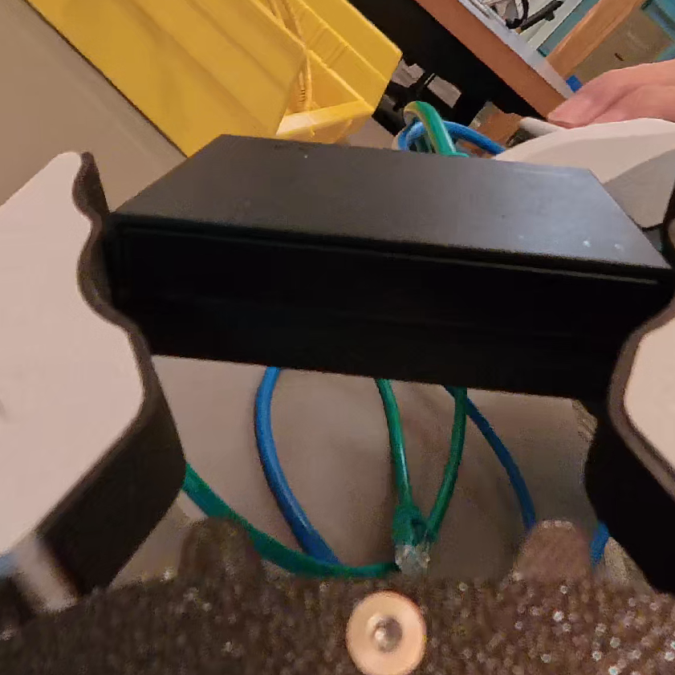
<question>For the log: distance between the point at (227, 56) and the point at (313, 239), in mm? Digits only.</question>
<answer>287</answer>
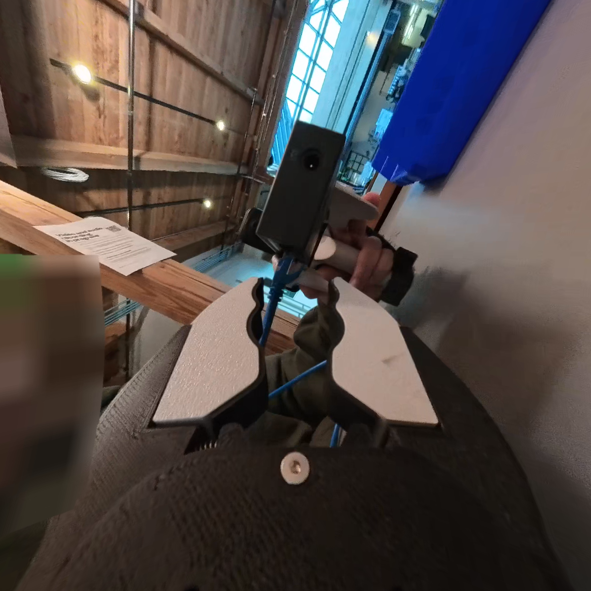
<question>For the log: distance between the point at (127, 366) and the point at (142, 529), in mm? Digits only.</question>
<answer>4928</answer>
